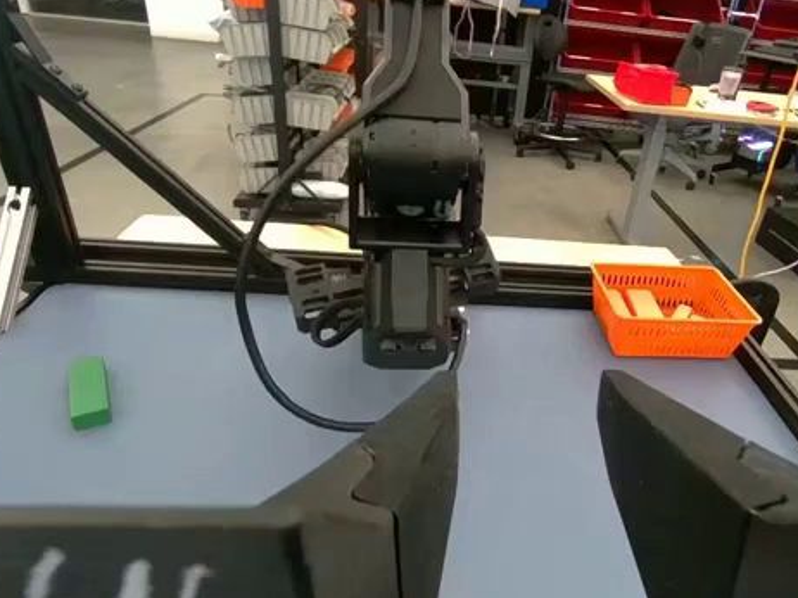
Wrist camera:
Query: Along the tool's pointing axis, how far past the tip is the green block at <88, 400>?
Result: around 0.274 m
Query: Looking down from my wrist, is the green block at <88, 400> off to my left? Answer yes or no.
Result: yes
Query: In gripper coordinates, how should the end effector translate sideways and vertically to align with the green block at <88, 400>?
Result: left by 0.308 m and down by 0.169 m
